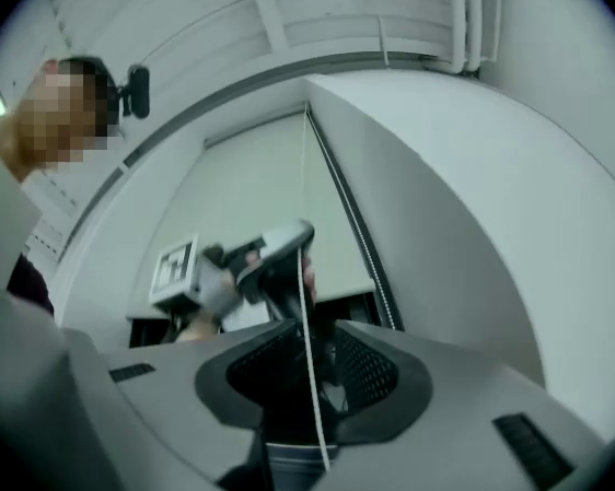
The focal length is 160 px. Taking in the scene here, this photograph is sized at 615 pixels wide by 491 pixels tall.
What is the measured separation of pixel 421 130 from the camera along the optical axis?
128 millimetres

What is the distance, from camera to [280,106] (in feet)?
2.807

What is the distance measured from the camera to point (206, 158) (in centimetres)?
83.3

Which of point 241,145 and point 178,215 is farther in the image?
point 241,145

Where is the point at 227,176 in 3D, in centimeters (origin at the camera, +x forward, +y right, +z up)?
(61.3, -33.6, 28.3)

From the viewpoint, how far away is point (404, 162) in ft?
0.429

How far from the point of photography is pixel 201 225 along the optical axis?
48.2cm

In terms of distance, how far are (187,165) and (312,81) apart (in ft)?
2.643

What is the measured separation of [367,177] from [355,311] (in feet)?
0.785

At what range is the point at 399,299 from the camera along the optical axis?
240 millimetres

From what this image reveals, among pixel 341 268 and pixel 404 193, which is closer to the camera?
pixel 404 193

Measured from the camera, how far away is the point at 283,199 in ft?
1.490

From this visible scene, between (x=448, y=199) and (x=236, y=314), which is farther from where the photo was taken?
(x=236, y=314)

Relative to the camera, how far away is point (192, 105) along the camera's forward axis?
31.75 inches

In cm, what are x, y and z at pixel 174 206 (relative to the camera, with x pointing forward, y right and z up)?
(61.3, -59.8, 16.9)

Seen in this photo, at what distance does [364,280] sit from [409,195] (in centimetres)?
19.2

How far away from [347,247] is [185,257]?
28.2 centimetres

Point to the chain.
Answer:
[312,383]
